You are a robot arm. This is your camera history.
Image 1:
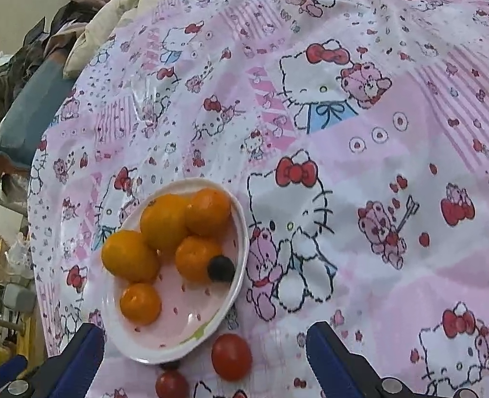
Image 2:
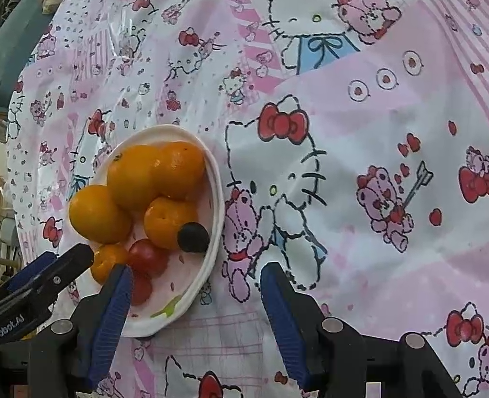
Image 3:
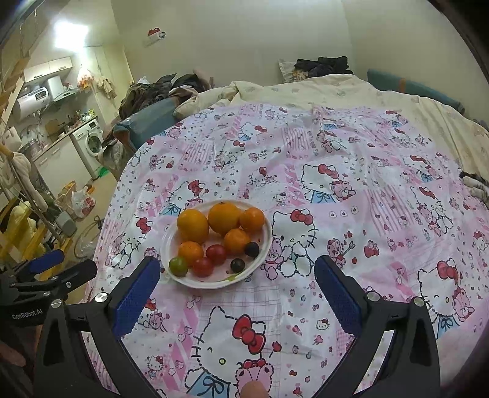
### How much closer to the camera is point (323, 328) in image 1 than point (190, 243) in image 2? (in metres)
0.107

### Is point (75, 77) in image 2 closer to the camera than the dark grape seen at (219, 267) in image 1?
no

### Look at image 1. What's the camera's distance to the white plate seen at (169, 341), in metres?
0.248

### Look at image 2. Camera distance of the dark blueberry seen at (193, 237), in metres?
0.208

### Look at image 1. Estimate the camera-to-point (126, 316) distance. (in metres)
0.266

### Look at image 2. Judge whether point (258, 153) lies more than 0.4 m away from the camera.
no

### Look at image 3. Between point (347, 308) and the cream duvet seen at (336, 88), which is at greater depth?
cream duvet seen at (336, 88)

